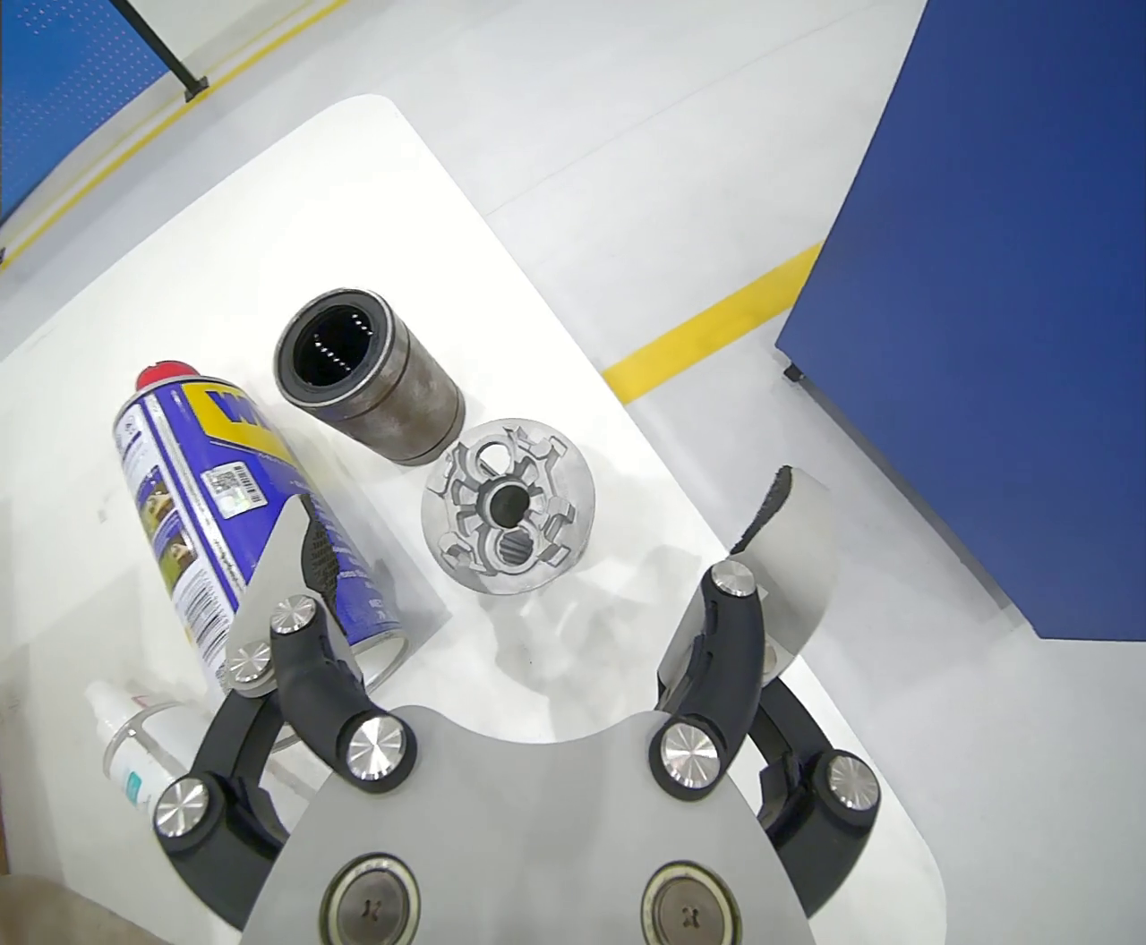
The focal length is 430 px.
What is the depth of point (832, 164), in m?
1.04
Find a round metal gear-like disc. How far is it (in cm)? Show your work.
Position in the image: (507, 500)
Opposite edges: (508, 419), (508, 593)
Span in the image = 593 - 419 = 174 px
Actual span ≈ 5.4 cm
Distance = focal length * actual span / span in the image = 430 * 5.4 / 174 = 13.3 cm
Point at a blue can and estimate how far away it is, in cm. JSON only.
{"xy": [209, 471], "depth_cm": 16.4}
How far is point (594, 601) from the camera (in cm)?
17.8
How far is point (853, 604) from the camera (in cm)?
77.6
